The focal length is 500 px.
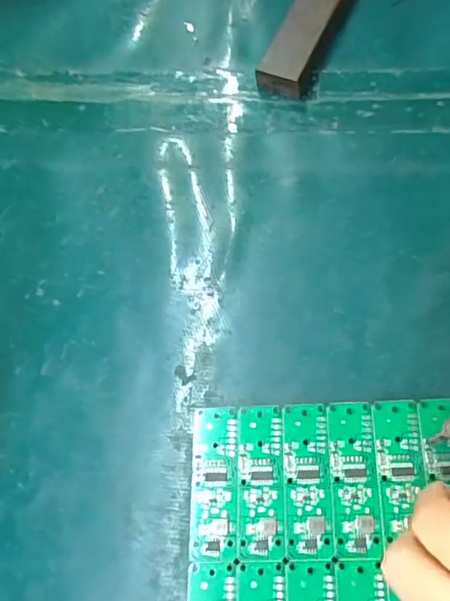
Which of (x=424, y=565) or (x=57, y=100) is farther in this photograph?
(x=57, y=100)

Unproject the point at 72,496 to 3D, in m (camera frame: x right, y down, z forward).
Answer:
(-0.074, 0.097, 0.253)

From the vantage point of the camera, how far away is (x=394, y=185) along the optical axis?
11.45 inches

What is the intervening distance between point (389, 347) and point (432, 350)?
2.2 cm

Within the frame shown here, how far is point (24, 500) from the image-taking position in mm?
256

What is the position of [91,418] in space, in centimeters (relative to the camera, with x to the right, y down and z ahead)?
(-6.8, 6.2, 26.8)

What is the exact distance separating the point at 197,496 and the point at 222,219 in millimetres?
156

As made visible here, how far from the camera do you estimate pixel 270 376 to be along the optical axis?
25.8cm

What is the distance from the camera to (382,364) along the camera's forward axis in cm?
25.2

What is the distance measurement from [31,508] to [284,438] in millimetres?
129

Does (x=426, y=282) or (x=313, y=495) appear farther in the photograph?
(x=426, y=282)

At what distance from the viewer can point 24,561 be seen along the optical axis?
245mm

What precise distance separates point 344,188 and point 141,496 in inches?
8.02

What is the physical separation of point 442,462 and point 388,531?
0.040 metres

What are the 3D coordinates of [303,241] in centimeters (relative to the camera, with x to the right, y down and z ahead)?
(4.6, -3.3, 28.6)

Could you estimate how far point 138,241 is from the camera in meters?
0.306

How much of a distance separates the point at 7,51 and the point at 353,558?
39.0 cm

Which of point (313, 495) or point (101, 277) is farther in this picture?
point (101, 277)

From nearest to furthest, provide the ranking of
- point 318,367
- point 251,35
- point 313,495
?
point 313,495 < point 318,367 < point 251,35

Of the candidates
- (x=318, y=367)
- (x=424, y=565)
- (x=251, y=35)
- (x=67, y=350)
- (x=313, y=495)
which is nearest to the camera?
(x=424, y=565)

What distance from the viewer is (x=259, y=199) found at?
30.3 centimetres

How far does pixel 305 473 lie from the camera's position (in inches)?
8.96

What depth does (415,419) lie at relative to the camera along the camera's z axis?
0.227 metres
